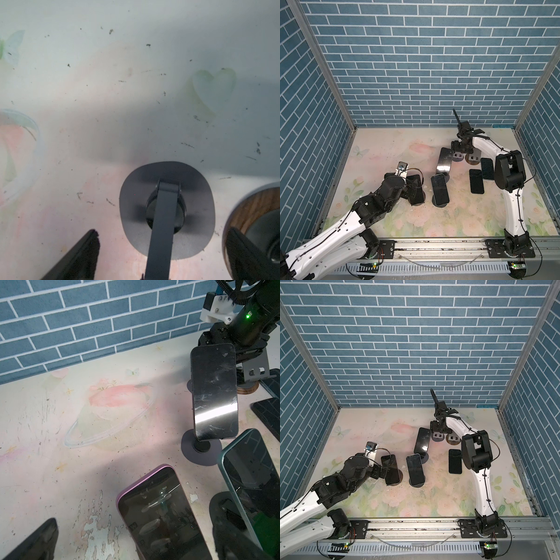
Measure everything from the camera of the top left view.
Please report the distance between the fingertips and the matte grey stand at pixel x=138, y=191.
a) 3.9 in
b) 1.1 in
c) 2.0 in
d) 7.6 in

c) 2.0 in

